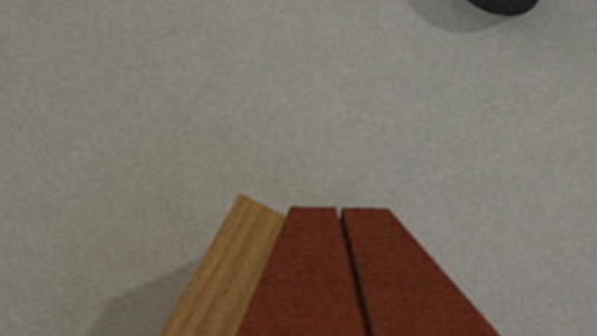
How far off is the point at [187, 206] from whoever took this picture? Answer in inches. ~6 inches
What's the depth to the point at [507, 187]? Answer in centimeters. ~18 centimeters
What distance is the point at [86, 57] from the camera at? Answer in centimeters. ~18 centimeters
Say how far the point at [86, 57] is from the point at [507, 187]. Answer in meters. ~0.12 meters
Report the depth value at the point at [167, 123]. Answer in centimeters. ~17 centimeters
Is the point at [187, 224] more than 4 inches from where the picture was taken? yes
